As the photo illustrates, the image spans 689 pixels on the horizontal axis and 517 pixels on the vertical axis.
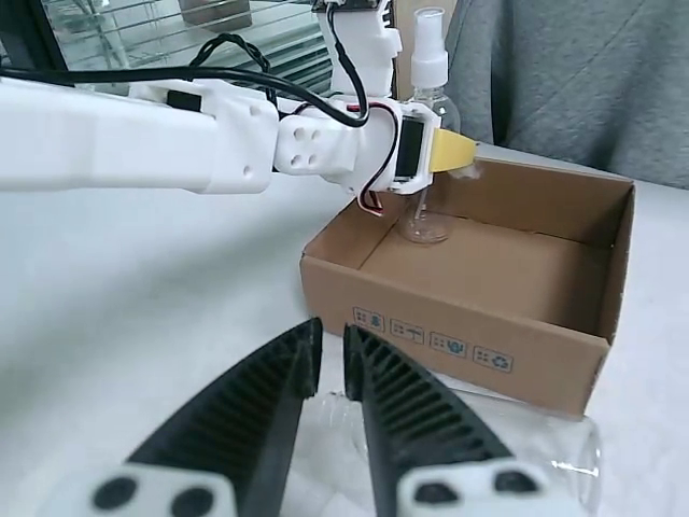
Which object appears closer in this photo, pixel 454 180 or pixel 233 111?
pixel 233 111

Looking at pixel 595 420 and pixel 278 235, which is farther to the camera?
pixel 278 235

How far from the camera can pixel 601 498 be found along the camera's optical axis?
23.2 cm

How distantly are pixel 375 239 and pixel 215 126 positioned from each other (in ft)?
0.702

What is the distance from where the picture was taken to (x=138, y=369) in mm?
319

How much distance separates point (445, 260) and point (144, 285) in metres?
0.239

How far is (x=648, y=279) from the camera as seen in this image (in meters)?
0.355

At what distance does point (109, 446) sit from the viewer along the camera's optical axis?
0.277 m

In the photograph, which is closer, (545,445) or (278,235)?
(545,445)

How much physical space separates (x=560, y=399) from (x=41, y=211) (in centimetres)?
49.3

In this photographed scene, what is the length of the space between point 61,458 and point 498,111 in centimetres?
52.2

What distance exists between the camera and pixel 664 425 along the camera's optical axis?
26.2 centimetres

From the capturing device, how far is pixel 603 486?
237mm

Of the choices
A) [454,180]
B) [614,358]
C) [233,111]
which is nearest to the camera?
[233,111]

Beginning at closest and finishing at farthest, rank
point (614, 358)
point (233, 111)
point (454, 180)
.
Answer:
point (233, 111) → point (614, 358) → point (454, 180)

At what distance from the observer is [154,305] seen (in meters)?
0.365

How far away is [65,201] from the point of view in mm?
495

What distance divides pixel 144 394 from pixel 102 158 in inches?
7.00

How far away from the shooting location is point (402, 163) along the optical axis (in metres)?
0.299

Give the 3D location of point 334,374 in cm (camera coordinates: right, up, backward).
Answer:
(-1.3, -7.3, -30.6)

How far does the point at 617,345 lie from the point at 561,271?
0.255ft

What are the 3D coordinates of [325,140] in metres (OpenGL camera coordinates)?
(-0.016, 0.064, -0.262)

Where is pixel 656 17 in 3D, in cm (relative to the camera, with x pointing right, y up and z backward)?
(24.1, 19.3, -38.6)
